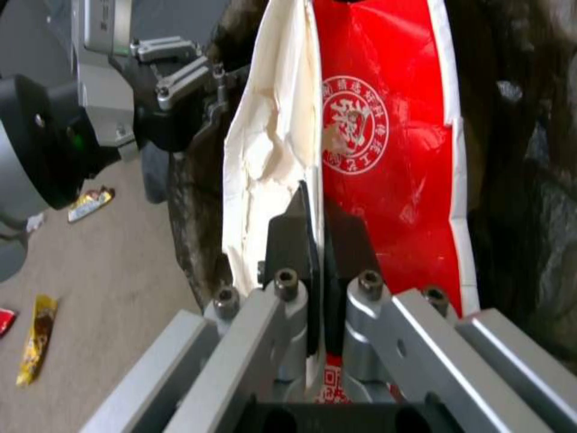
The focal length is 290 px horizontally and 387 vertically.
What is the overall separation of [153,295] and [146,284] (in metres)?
0.052

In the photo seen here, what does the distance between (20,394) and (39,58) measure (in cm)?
122.5

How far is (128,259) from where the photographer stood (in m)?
0.961

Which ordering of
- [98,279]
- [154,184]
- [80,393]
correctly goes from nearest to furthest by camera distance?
[154,184] → [80,393] → [98,279]

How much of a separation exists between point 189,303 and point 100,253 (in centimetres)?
49.5

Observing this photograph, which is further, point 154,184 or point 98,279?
point 98,279

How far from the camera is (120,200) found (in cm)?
113.4

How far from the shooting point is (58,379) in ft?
2.826

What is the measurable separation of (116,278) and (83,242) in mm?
295

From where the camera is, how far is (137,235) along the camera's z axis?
0.995 meters

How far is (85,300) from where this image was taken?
96.3cm

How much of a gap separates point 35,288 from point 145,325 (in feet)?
2.021

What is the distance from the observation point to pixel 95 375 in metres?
0.806

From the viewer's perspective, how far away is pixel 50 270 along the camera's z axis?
3.695ft

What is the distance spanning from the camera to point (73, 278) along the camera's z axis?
41.11 inches

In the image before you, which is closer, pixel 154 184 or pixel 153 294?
pixel 154 184

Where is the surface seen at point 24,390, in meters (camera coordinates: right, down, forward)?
(-0.820, 0.405, 0.902)

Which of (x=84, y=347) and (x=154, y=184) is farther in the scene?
(x=84, y=347)

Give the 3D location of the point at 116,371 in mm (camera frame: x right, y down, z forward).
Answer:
(-463, 314, 780)

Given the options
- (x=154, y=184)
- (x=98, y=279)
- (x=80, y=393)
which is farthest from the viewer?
(x=98, y=279)

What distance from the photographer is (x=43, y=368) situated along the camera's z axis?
90.7cm

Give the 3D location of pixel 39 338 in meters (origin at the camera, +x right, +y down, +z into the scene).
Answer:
(-0.805, 0.296, 0.936)

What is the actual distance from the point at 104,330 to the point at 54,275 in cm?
41.9
